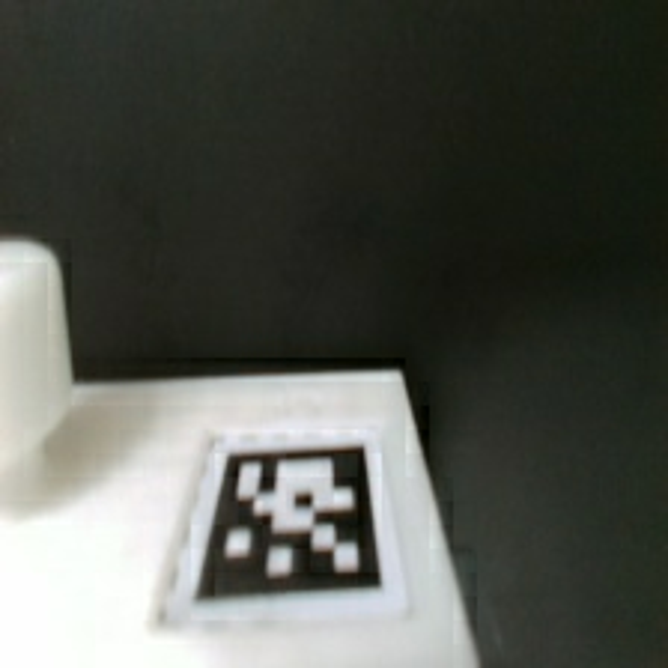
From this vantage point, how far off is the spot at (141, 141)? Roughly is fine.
I'd estimate 8 cm.
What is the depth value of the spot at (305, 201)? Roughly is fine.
It's roughly 8 cm from the lens.
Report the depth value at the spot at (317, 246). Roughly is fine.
Maybe 9 cm.
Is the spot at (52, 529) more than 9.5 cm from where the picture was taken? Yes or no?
no
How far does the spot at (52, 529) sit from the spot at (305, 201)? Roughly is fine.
About 5 cm apart.
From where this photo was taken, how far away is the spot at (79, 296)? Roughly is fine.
I'd estimate 9 cm.
